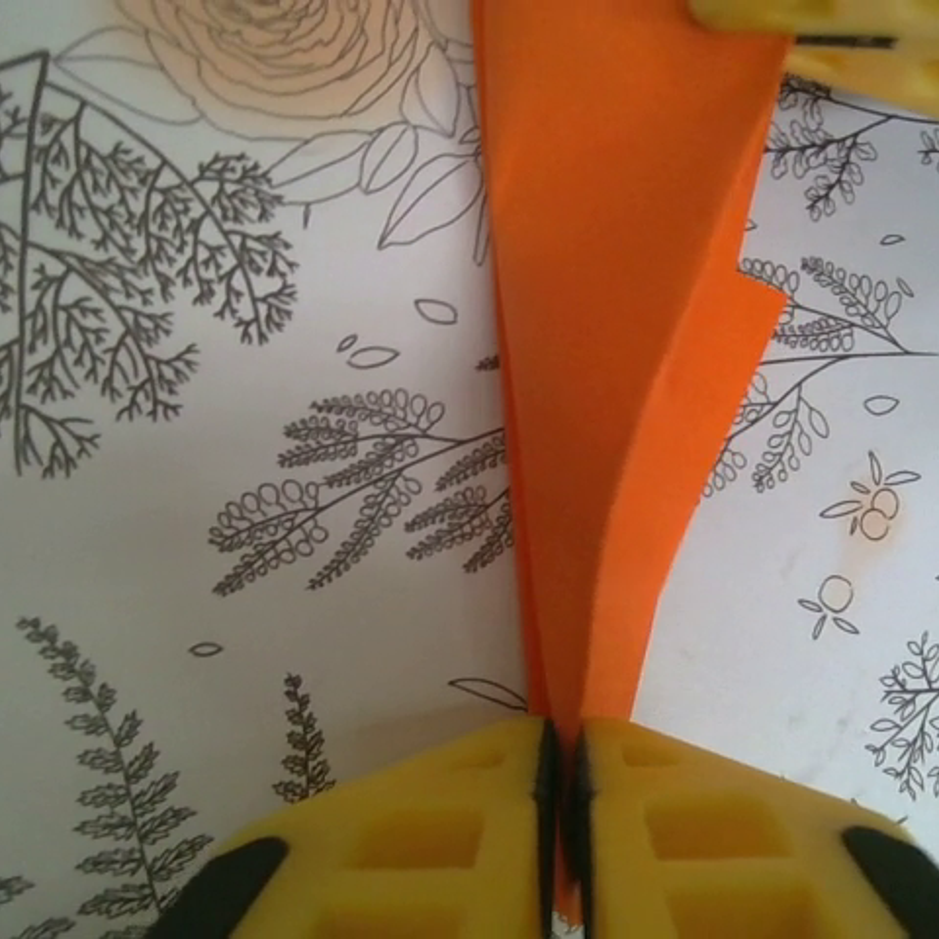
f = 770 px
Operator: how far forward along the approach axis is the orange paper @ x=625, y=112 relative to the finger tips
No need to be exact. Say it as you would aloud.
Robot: Four centimetres
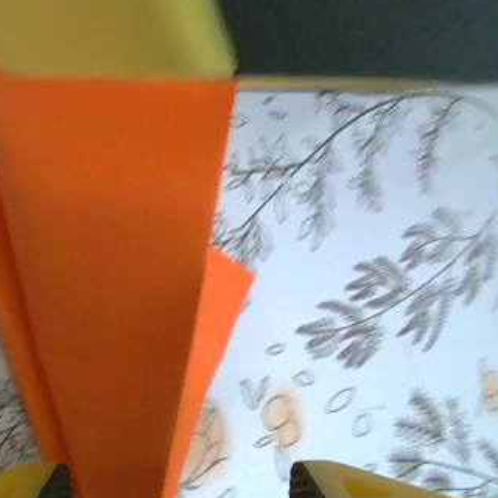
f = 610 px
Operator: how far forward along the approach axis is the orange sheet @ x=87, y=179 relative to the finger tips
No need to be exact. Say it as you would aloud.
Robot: Two centimetres
